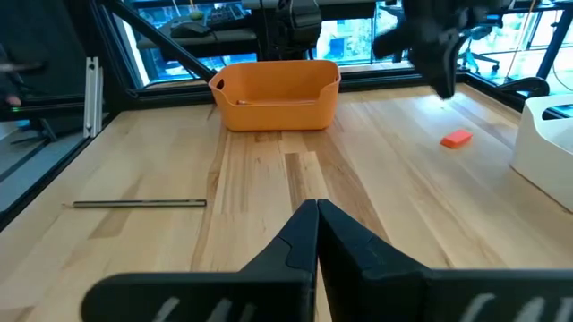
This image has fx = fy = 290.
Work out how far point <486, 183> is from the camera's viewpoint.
339 mm.
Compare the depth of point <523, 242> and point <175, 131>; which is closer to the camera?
Point <523, 242>.
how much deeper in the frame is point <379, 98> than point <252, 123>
114 mm.
